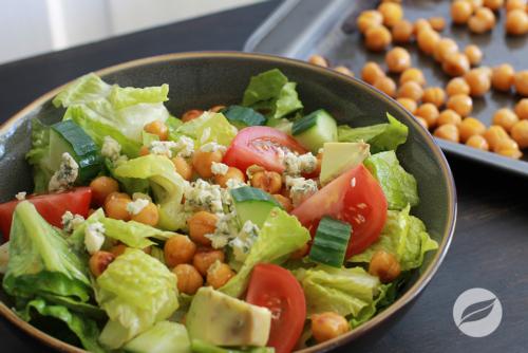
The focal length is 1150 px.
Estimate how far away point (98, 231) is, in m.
0.440
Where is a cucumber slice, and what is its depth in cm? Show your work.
Position in the image: (75, 149)
Endpoints: (52, 125), (97, 173)
Apparent size = √((97 − 52)² + (173 − 125)²) = 66 px
Real size ≈ 2.8 cm
Distance from the camera = focal length × real size ÷ apparent size = 1150 × 2.8 ÷ 66 = 48.8 cm
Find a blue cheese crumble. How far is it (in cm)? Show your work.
Position in the image: (64, 174)
Endpoints: (55, 191), (73, 159)
Apparent size = √((73 − 55)² + (191 − 159)²) = 37 px
Real size ≈ 1.5 cm
Distance from the camera = focal length × real size ÷ apparent size = 1150 × 1.5 ÷ 37 = 46.6 cm
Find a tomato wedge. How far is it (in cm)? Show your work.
Position in the image: (349, 207)
Endpoints: (294, 209), (385, 208)
Apparent size = √((385 − 294)² + (209 − 208)²) = 91 px
Real size ≈ 3.6 cm
Distance from the camera = focal length × real size ÷ apparent size = 1150 × 3.6 ÷ 91 = 45.5 cm
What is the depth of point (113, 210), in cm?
45.7
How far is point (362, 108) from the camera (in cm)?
50.9
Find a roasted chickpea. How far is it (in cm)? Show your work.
Position in the image: (328, 326)
Endpoints: (312, 328), (349, 324)
Apparent size = √((349 − 312)² + (328 − 324)²) = 37 px
Real size ≈ 1.3 cm
Distance from the camera = focal length × real size ÷ apparent size = 1150 × 1.3 ÷ 37 = 40.4 cm
